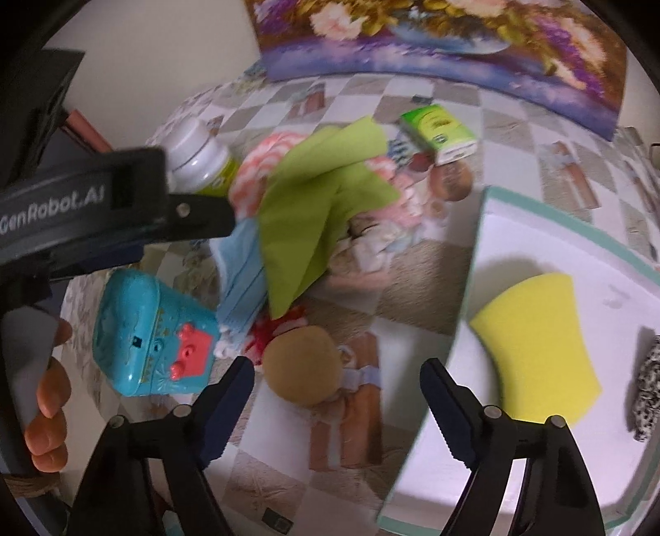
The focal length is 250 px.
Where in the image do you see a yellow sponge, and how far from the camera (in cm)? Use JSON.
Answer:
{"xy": [540, 346], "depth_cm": 10.2}

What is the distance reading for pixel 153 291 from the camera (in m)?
0.12

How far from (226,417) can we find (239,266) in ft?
0.38

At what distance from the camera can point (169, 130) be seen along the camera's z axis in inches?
15.94

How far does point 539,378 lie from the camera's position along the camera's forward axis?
0.10 m

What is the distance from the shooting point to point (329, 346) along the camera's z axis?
0.498ft

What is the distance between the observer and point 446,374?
0.09m

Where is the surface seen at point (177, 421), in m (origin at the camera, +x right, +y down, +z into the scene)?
(-0.051, 0.043, 0.063)

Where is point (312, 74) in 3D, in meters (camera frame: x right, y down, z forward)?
(-0.036, -0.357, 0.304)

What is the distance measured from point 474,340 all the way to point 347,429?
10.1cm

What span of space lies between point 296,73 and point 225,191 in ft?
1.00

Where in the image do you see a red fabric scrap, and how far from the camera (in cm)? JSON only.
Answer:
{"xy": [268, 333], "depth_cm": 15.9}

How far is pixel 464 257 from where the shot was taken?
6.47 inches

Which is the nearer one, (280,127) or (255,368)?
(255,368)

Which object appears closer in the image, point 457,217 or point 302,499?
point 302,499

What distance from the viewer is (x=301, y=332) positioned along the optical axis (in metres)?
0.15

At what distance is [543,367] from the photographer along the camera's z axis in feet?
0.32

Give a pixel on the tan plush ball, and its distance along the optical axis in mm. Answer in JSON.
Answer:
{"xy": [303, 363], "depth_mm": 144}

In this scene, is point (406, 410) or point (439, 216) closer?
point (406, 410)

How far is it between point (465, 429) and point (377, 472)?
0.10 m
